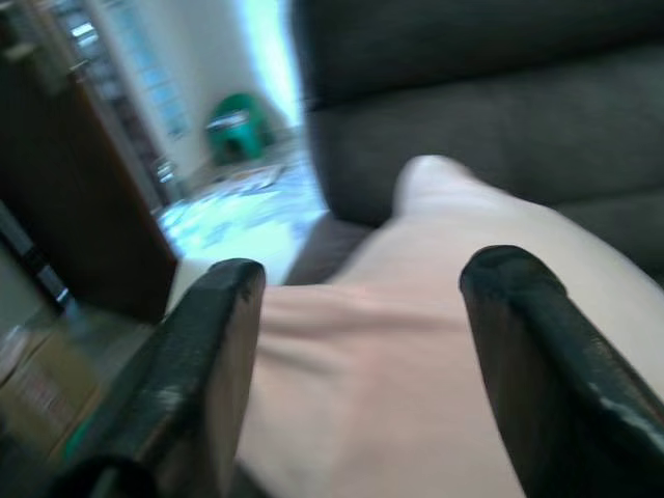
[request] What's the depth of point x=395, y=379 in this frame in centimeters? Answer in JSON.
[reply] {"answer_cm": 21.6}
[request] Can you tell me whether point x=540, y=276 or point x=76, y=402 is closer to the camera? Answer in JSON.
[reply] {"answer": "point x=540, y=276"}
[request] which one is more distant point x=364, y=419 or point x=393, y=277
Answer in JSON.
[reply] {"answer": "point x=393, y=277"}
[request] Is point x=89, y=83 more than 230 centimeters from where the picture was taken? Answer in JSON.
[reply] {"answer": false}
[request] Work out how far point x=71, y=380 is from the camera's viewpoint. (in centimeters) Answer in JSON.
[reply] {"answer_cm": 93.0}
[request] how far point x=71, y=380 from point x=76, y=402
(in centimeters) Answer in JSON.
[reply] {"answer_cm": 5.0}
[request] Measure point x=540, y=276 to point x=393, y=277, straight line. (in centimeters) Answer in JSON.
[reply] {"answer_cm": 18.3}
[request] Judging from the image, how far is point x=89, y=83 from point x=364, y=419 in centimeters? Answer in JSON.
[reply] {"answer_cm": 110.5}
